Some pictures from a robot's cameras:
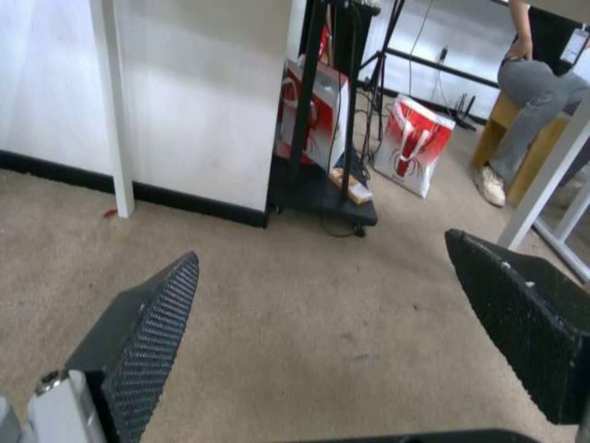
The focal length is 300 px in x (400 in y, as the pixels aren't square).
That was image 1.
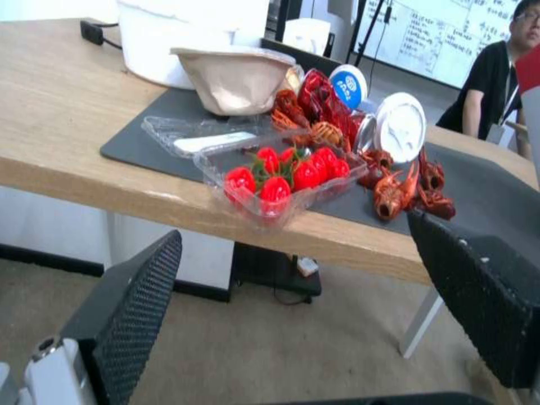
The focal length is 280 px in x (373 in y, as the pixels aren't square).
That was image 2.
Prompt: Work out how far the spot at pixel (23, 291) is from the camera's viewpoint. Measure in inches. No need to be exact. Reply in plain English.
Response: It's about 38in away.

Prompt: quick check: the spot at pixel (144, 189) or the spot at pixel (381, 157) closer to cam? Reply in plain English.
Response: The spot at pixel (144, 189) is closer.

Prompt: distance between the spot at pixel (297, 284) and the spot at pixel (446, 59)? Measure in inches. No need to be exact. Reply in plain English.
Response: The distance is about 89in.

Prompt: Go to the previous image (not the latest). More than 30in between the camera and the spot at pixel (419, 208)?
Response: yep

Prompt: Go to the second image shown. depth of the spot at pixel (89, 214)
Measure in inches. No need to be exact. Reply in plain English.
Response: About 39in from the camera.

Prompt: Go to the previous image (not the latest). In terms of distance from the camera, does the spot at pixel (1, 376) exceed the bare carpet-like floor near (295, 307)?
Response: nope

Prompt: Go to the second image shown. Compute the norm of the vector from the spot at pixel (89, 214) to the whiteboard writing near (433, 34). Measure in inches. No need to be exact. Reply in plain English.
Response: 107in or so.

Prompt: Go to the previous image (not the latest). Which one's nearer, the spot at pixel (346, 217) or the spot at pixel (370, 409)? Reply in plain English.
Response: the spot at pixel (370, 409)

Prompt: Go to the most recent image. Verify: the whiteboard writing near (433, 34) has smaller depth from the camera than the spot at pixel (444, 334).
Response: nope

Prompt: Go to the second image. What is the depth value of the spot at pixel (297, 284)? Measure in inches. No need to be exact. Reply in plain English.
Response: 49in.

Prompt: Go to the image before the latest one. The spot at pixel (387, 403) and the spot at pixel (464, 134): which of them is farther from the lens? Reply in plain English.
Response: The spot at pixel (464, 134) is the more distant one.

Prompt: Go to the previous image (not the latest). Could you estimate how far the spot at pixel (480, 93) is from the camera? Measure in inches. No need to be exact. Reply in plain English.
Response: 110in.

